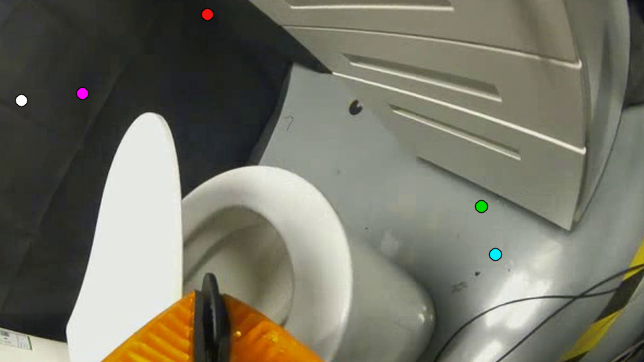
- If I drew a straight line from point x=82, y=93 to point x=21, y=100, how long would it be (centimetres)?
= 17.8
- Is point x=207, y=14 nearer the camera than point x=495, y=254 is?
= nope
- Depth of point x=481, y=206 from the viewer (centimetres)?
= 65.0
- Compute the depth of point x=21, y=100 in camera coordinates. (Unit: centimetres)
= 66.0
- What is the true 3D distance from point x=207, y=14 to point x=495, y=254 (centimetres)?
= 108.8
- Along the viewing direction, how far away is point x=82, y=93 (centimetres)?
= 77.7
